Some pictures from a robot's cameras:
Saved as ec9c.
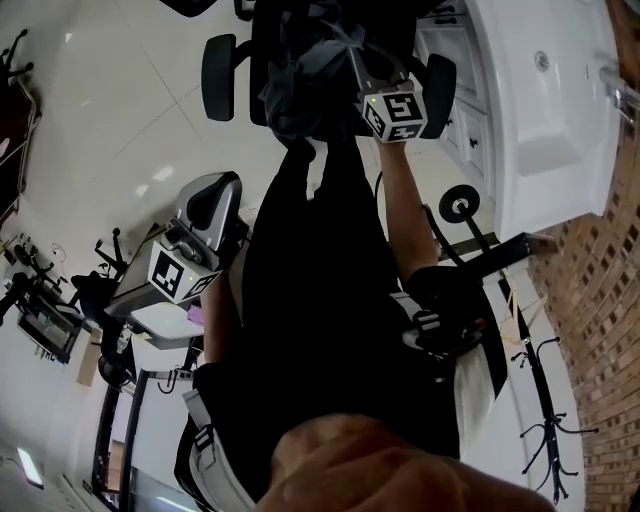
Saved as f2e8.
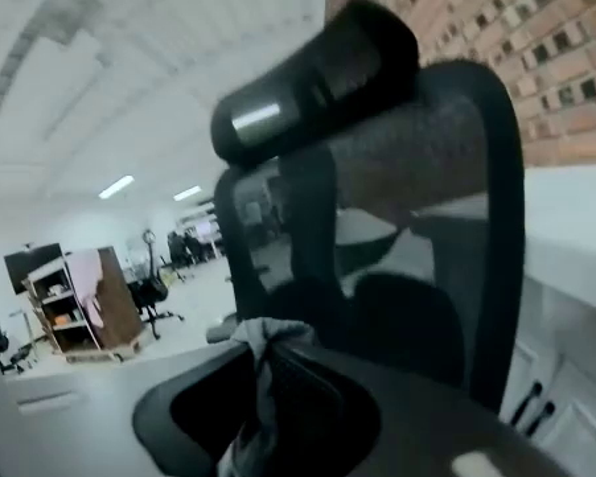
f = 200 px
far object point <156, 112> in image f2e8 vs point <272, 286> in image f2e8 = point <156, 112> in image f2e8
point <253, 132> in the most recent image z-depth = 12.7 inches
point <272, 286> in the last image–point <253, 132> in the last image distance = 10.9 inches
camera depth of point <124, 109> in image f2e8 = 69.9 inches
